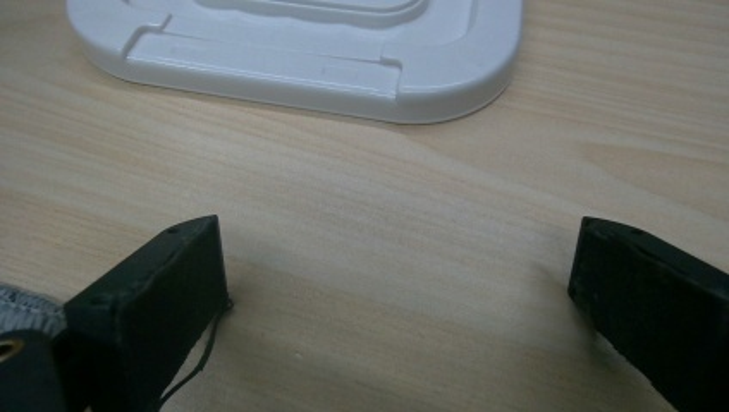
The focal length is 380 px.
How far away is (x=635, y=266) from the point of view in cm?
6.8

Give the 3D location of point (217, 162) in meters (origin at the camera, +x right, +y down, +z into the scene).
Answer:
(-0.046, -0.014, 0.118)

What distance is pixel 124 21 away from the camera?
131 mm

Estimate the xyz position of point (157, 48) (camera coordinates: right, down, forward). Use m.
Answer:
(-0.071, -0.054, 0.128)

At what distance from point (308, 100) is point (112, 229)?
0.07 metres

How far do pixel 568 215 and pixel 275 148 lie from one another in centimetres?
9.2

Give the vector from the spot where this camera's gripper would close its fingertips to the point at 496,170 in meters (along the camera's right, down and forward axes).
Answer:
(0.032, -0.017, 0.004)

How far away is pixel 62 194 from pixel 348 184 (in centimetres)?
8.7

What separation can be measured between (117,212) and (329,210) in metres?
0.06

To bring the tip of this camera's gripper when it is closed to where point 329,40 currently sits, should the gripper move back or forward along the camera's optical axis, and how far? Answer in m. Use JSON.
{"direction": "forward", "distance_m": 0.025}

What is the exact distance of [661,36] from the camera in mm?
145

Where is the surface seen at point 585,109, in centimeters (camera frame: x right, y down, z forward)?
(7.6, -3.3, 12.8)

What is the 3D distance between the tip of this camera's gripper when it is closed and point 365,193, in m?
0.01

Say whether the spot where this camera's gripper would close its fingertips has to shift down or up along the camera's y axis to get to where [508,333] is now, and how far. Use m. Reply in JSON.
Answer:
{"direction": "down", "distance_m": 0.026}

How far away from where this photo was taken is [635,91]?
132 mm

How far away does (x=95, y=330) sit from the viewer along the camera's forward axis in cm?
5.2

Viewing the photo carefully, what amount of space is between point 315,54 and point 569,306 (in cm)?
11.0

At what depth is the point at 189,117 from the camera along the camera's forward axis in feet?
0.41

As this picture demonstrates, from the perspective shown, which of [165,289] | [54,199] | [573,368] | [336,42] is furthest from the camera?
[336,42]

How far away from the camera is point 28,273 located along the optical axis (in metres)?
0.10

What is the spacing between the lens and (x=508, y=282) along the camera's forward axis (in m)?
0.10

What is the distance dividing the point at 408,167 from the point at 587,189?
5.5 cm

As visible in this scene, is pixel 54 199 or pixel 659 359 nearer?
pixel 659 359

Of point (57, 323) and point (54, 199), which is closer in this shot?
point (57, 323)

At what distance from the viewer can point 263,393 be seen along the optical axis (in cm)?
8.8

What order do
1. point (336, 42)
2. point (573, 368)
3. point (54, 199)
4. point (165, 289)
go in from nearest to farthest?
1. point (165, 289)
2. point (573, 368)
3. point (54, 199)
4. point (336, 42)

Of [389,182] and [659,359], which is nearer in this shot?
[659,359]
